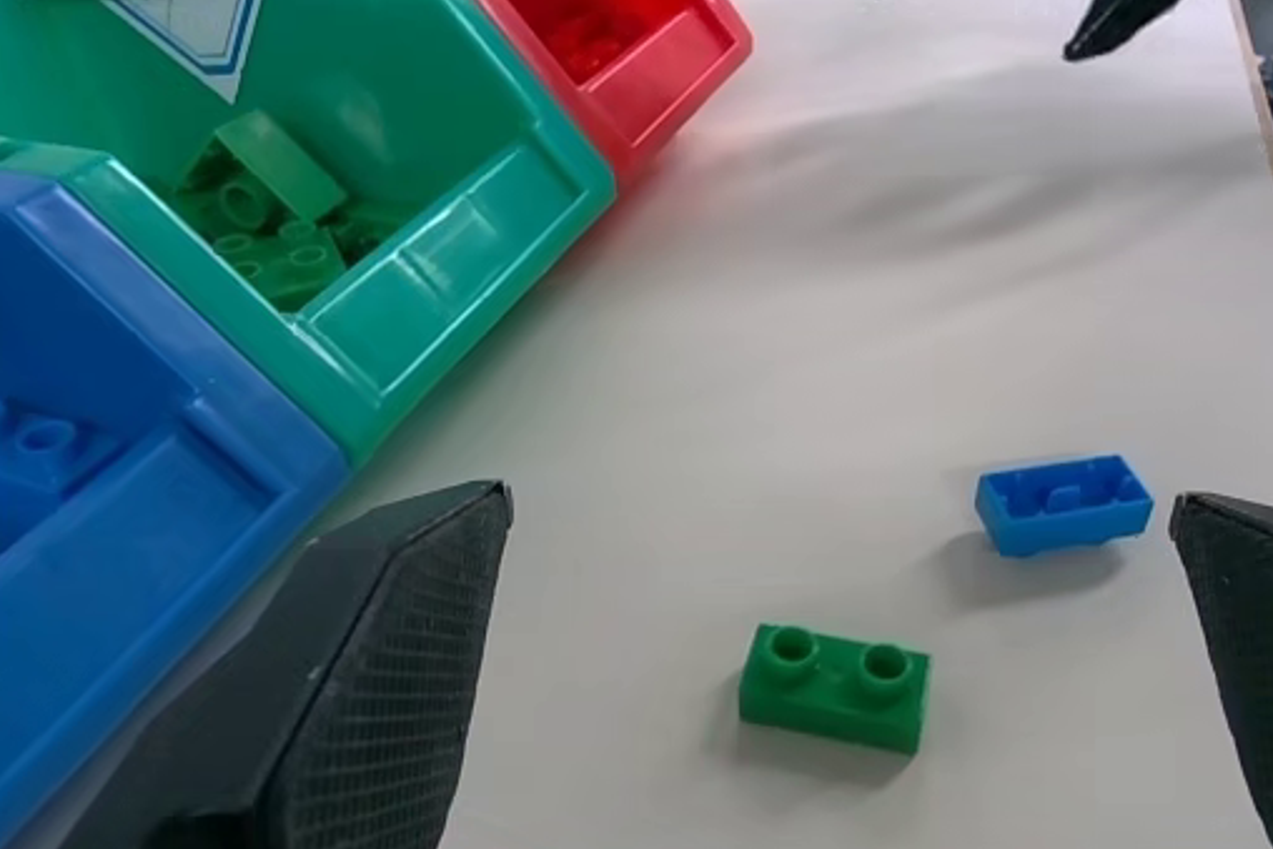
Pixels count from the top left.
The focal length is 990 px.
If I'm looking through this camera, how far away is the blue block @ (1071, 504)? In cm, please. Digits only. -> 20.5
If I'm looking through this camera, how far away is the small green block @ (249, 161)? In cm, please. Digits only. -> 27.0
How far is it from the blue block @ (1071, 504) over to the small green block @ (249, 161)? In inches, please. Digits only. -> 9.2
